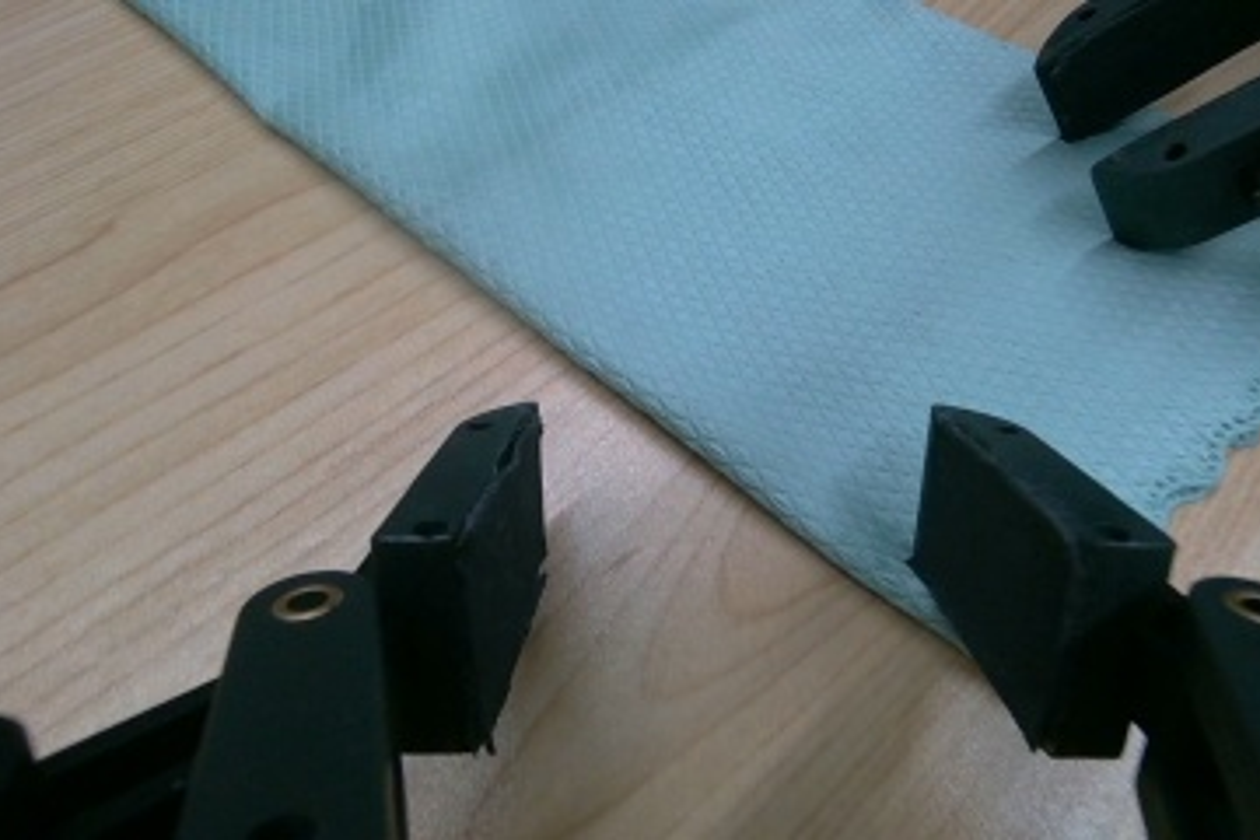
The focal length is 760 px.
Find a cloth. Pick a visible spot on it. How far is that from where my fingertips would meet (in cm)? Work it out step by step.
Where the fingertips would meet: at (723, 471), depth ≈ 11.4 cm
Cloth: at (757, 187), depth ≈ 14.4 cm
Ahead = object depth - fingertip depth = 14.4 - 11.4 = 3.0 cm
Right of the fingertips ≈ 0.9 cm
Down from the fingertips ≈ -5.2 cm
Total distance = sqrt(ahead^2 + right^2 + down^2) = sqrt(3.0^2 + 0.9^2 + (-5.2)^2) = 6.1 cm
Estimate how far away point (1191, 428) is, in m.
0.119
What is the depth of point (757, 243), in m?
0.137
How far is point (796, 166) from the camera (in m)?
0.148
